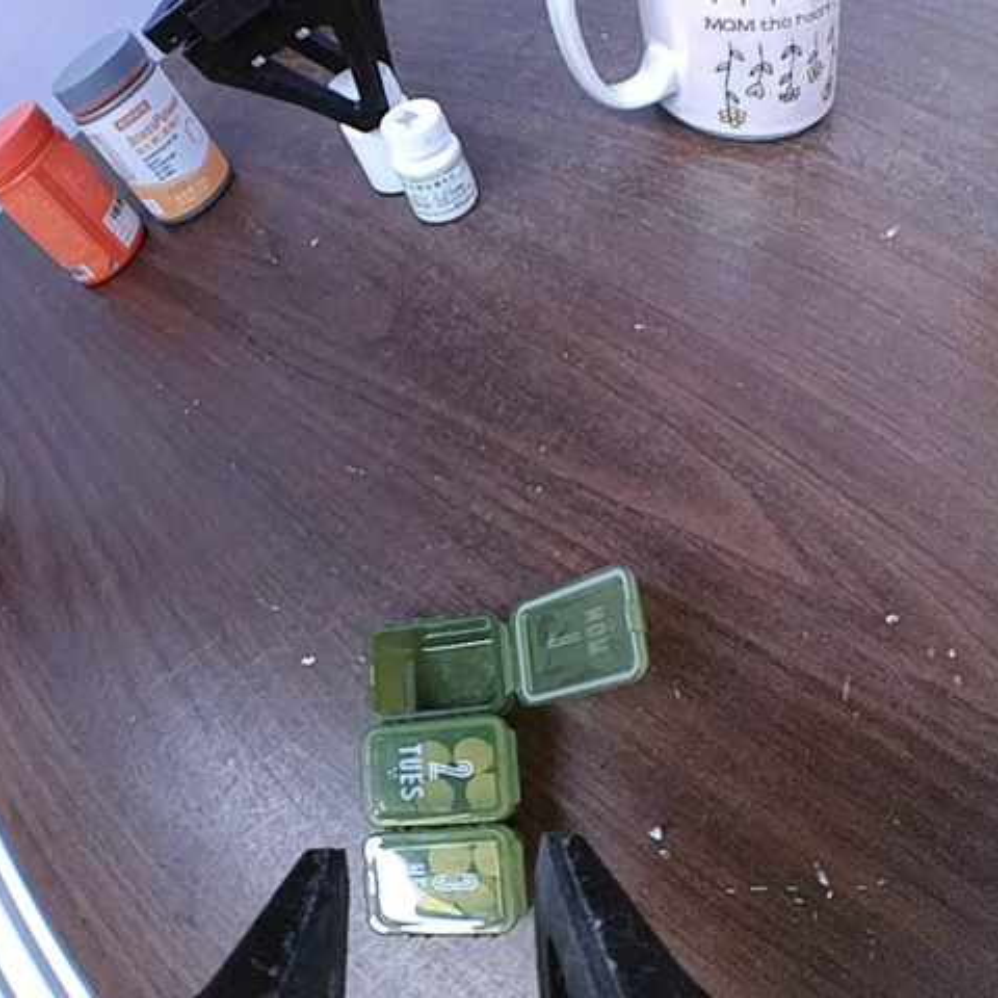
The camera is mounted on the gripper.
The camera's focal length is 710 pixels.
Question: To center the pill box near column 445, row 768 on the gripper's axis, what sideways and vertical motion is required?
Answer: Move 0.3 cm to the right and 4.7 cm down.

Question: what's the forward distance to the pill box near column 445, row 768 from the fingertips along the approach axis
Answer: 6.7 cm along the approach axis.

